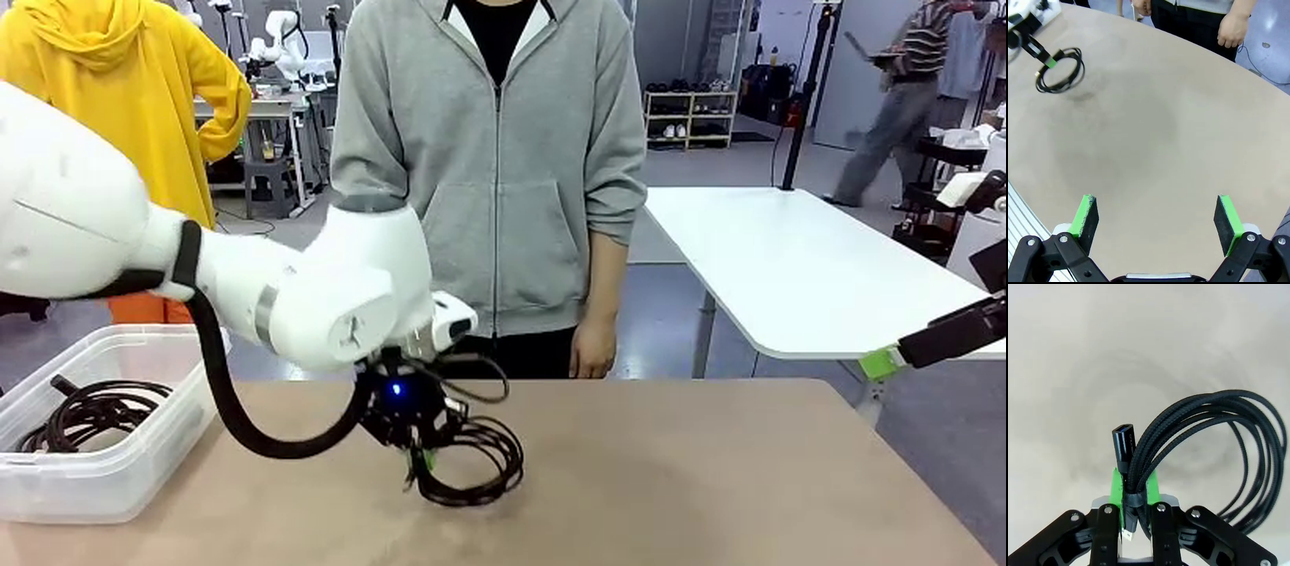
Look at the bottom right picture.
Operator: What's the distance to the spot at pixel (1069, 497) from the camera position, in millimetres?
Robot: 220 mm.
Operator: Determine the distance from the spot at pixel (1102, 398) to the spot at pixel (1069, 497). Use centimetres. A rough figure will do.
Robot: 12 cm.
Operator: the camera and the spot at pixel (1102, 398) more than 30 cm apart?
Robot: No.
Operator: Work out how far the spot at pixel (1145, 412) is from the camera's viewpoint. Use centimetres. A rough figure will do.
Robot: 21 cm.
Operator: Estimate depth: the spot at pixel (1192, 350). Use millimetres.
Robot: 198 mm.
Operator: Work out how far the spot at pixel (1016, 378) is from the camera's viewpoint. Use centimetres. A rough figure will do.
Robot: 18 cm.
